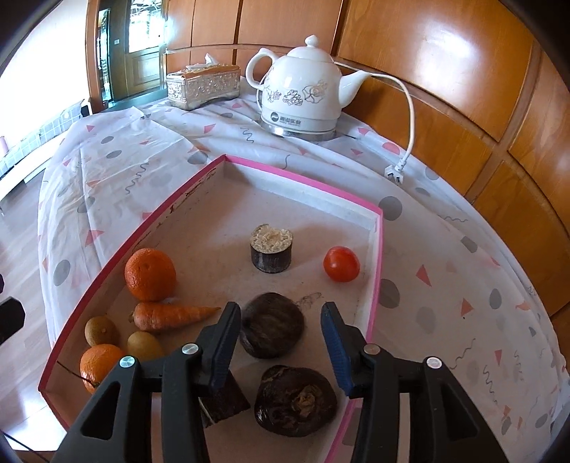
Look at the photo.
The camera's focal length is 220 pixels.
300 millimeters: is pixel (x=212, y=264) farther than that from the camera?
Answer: Nope
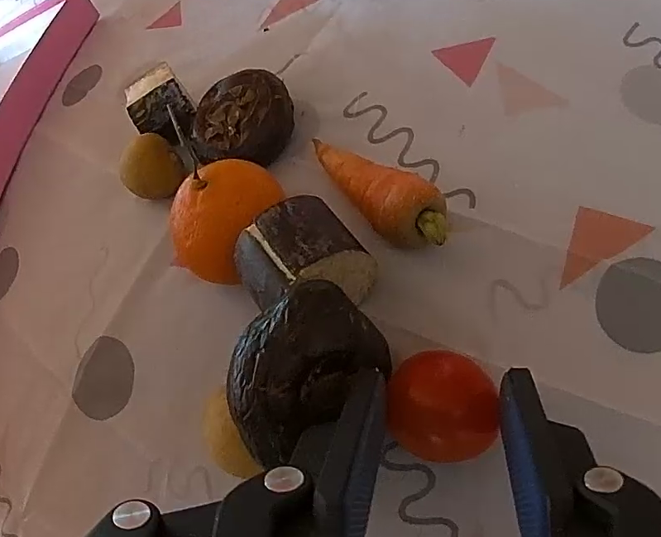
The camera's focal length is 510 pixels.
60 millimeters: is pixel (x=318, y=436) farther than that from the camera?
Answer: Yep
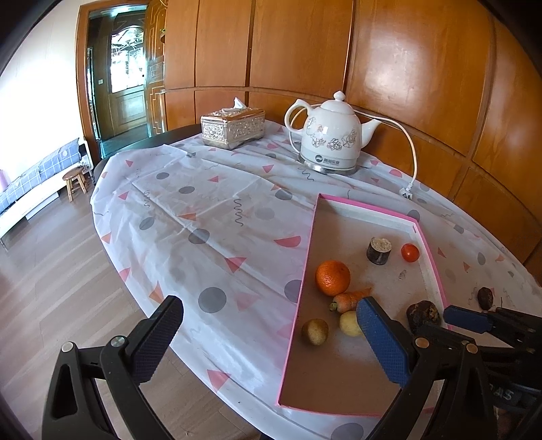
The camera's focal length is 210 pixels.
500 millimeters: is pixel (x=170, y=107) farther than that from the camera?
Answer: Yep
